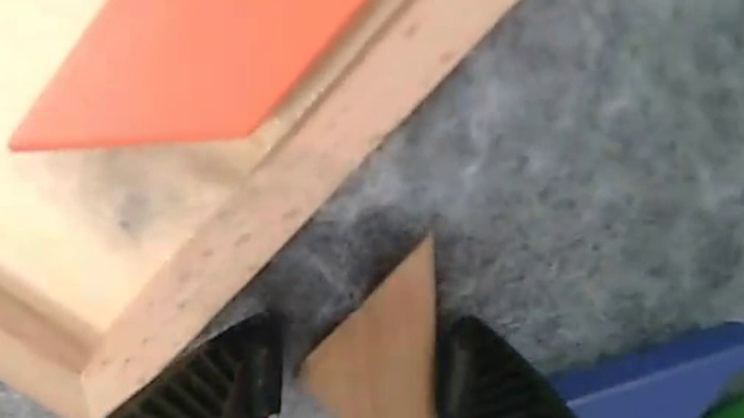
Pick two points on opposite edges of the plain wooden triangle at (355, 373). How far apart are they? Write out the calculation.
Physical size ≈ 2.4 cm
Edge pixels: (300, 375), (434, 372)
Apparent size = sqrt((434 - 300)^2 + (375 - 372)^2) = 134 px
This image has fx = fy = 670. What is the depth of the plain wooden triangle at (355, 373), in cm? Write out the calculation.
Distance from the camera = focal length * physical size / apparent size = 670 * 2.4 / 134 = 12.0 cm
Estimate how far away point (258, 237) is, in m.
0.107
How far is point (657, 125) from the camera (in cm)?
10.5
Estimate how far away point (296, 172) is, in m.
0.101
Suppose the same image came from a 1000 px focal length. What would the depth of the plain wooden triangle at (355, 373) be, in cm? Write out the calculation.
Distance from the camera = focal length * physical size / apparent size = 1000 * 2.4 / 134 = 17.9 cm
